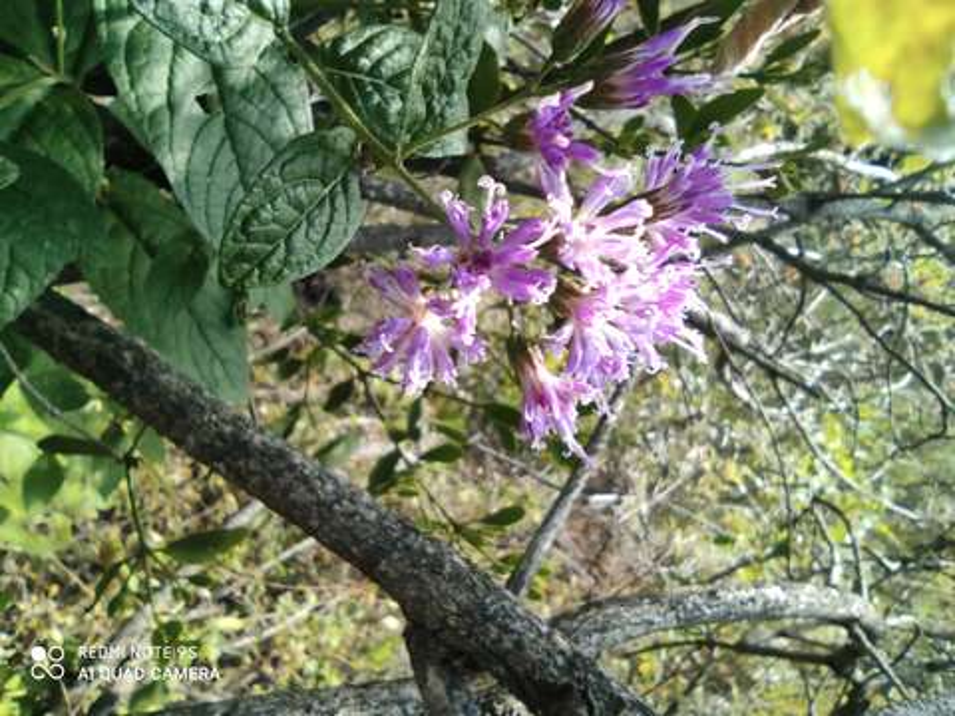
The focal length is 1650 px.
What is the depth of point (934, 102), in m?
0.12
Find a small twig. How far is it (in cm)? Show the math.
Position in the image: (566, 498)
Edges: (514, 593), (635, 372)
Span in pixels = √((635 − 514)² + (593 − 372)²) = 252 px
True span ≈ 5.1 cm
Distance from the camera = focal length × true span ÷ span in pixels = 1650 × 5.1 ÷ 252 = 33.4 cm
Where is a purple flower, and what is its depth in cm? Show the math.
Position in the image: (492, 253)
Edges: (442, 199), (548, 297)
Span in pixels = √((548 − 442)² + (297 − 199)²) = 144 px
True span ≈ 2.0 cm
Distance from the camera = focal length × true span ÷ span in pixels = 1650 × 2.0 ÷ 144 = 22.9 cm
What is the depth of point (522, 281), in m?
0.23
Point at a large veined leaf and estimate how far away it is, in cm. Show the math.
Position in the image: (168, 287)
Edges: (110, 178), (237, 400)
Span in pixels = √((237 − 110)² + (400 − 178)²) = 256 px
True span ≈ 4.8 cm
Distance from the camera = focal length × true span ÷ span in pixels = 1650 × 4.8 ÷ 256 = 30.9 cm
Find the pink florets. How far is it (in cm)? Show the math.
Position in the image: (570, 261)
Edges: (406, 388), (701, 82)
Span in pixels = √((701 − 406)² + (388 − 82)²) = 425 px
True span ≈ 6.3 cm
Distance from the camera = focal length × true span ÷ span in pixels = 1650 × 6.3 ÷ 425 = 24.5 cm
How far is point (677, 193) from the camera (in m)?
0.25
